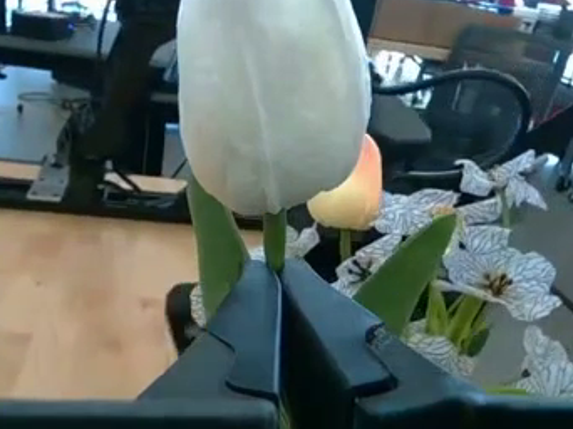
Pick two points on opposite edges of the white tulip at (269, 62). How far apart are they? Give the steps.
True size ≈ 3.6 cm
Opposite edges: (177, 66), (365, 58)
Size in pixels = √((365 − 177)² + (66 − 58)²) = 188 px
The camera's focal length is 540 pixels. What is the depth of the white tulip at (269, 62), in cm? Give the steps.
Distance = focal length × true size / size in pixels = 540 × 3.6 / 188 = 10.3 cm
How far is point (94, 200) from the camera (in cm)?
85.4
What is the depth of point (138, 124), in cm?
75.9
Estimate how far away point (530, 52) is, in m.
2.52
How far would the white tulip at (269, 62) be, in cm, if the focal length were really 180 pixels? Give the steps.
Distance = focal length × true size / size in pixels = 180 × 3.6 / 188 = 3.4 cm
